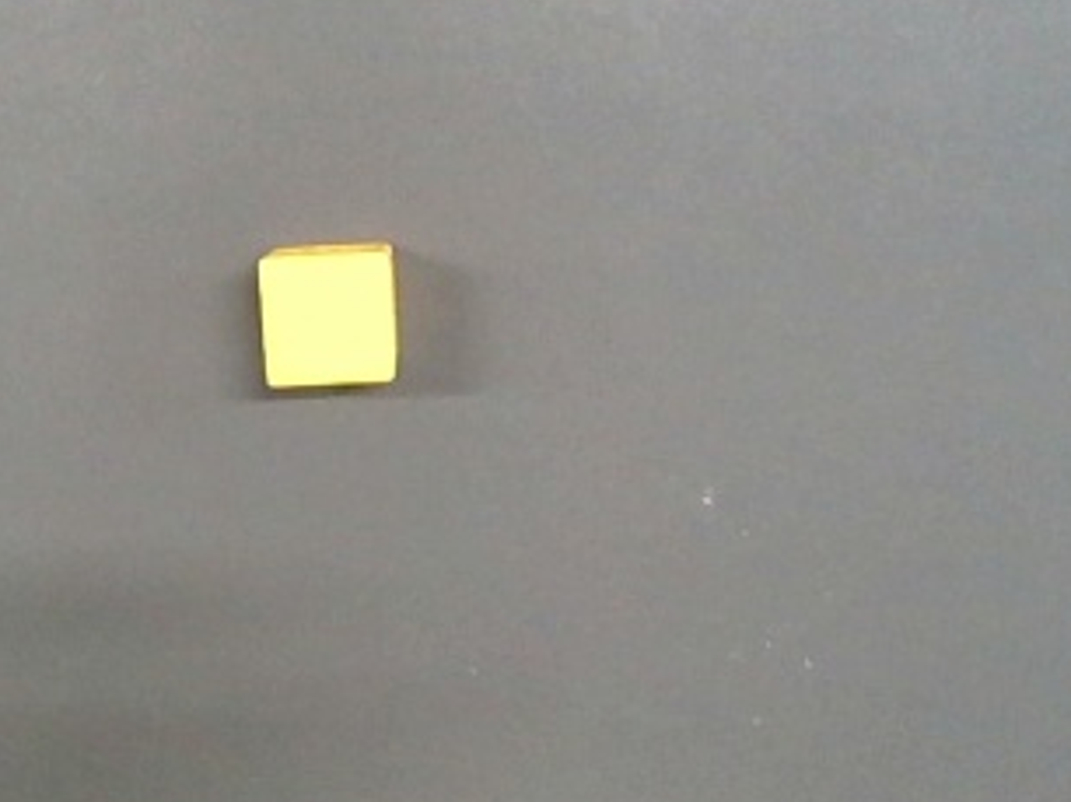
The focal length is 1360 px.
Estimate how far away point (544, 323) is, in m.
0.567
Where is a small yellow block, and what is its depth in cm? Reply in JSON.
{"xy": [327, 295], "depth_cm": 52.1}
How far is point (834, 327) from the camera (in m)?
0.562
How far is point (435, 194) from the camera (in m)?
0.558
